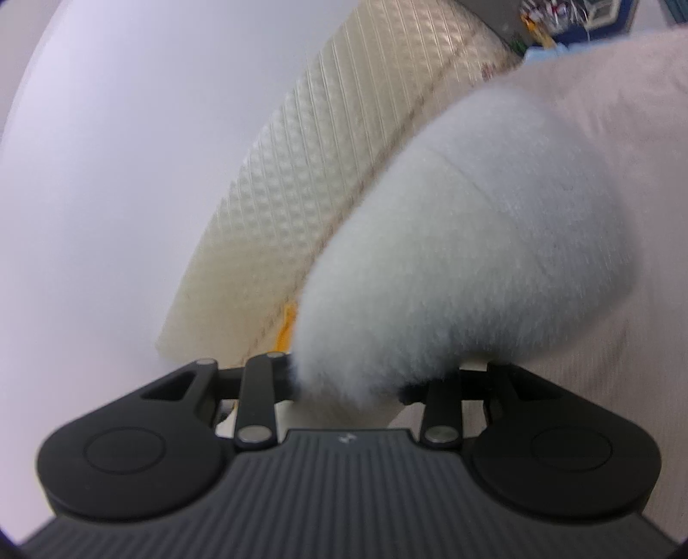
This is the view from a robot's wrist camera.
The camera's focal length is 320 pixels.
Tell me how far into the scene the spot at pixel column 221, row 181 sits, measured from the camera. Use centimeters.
About 103.7 centimeters.
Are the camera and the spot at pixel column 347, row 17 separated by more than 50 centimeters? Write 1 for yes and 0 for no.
1
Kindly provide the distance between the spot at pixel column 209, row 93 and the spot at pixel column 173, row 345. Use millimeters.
About 1006 millimeters.
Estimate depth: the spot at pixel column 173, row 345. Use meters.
About 1.164 meters.
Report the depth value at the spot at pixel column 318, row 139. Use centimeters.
About 92.2 centimeters.
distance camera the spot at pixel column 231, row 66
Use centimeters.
About 90.7 centimeters.
